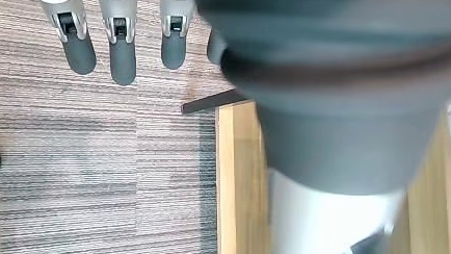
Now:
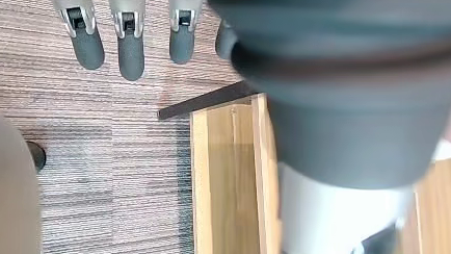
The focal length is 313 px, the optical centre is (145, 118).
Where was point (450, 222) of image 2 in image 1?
out of view
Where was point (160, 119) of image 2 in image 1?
[184, 113]
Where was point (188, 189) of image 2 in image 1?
[211, 184]
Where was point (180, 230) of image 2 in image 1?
[202, 224]
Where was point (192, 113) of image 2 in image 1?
[218, 108]
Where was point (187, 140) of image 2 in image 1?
[211, 134]
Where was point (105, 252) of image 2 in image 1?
[128, 243]
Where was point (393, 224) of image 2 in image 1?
on the gripper
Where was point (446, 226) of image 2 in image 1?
out of view
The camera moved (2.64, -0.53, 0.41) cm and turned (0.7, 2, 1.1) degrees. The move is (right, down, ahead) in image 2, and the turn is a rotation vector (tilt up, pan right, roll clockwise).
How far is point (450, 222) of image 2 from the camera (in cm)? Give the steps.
Same point in image 1: out of view, so can't triangulate
Depth ≈ 25.1 cm
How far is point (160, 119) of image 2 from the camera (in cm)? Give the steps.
Same point in image 1: (184, 113)
Lens distortion: small
Corrected for the turn = (184, 113) rotated by (-0.7, -2, -1.1) degrees = (173, 116)
Shift in x = 173 - 160 = 13 px
Pixels from centre = 173 - 145 = 28 px
Depth = (focal length * move right - pixels from centre * move ahead) / shift = (313 * 2.64 - 28 * 0.41) / 13 = (826.32 - 11.48) / 13 = 814.84 / 13 = 62.7 cm
